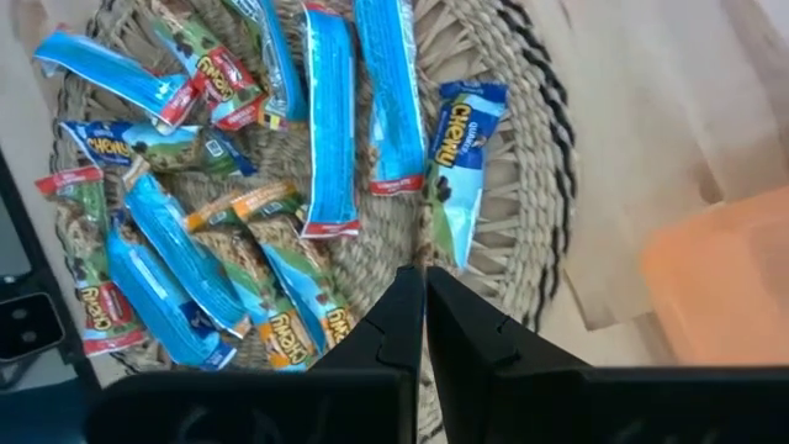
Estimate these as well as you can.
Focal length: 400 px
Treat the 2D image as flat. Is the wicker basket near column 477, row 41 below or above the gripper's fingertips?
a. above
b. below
a. above
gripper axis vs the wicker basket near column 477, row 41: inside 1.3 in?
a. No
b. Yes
a. No
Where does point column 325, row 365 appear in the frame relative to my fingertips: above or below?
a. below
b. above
a. below
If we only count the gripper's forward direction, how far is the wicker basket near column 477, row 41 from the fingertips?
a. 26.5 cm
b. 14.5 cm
b. 14.5 cm
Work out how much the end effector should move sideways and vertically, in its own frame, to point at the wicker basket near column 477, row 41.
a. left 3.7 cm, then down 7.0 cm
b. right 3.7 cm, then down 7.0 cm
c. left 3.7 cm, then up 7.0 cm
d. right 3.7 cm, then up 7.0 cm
d. right 3.7 cm, then up 7.0 cm
